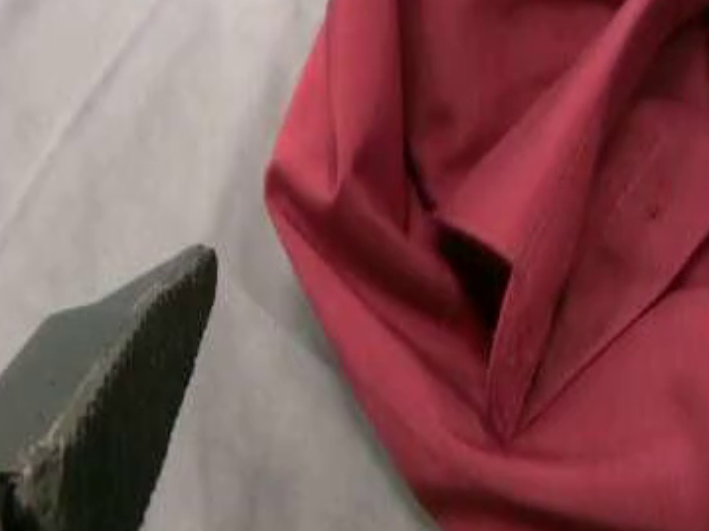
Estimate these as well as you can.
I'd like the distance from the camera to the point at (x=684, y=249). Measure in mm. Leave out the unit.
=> 163
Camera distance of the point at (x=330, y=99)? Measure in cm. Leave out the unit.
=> 16.0
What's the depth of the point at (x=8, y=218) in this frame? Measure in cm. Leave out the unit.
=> 22.1
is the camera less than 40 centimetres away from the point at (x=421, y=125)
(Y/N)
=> Y
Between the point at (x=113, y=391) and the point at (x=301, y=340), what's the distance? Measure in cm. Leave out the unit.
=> 10.8
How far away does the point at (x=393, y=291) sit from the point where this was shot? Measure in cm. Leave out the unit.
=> 17.1
